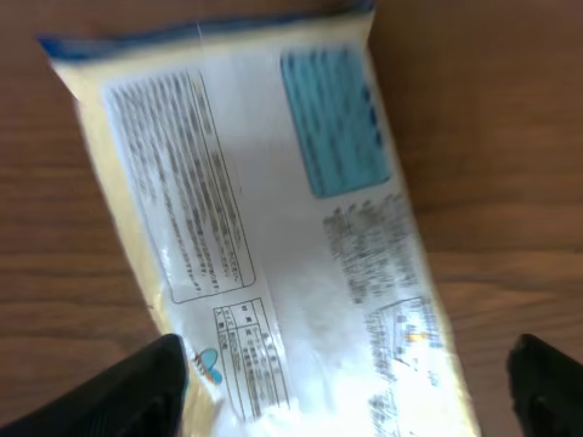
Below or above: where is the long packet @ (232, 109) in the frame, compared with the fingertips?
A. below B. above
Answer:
B
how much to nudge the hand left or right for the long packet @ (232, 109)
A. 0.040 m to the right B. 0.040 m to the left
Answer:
B
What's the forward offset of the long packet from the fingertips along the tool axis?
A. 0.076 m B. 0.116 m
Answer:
A
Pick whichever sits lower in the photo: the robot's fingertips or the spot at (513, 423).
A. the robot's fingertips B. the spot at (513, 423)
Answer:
B
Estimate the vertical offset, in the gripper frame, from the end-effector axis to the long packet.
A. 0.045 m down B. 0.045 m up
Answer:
B
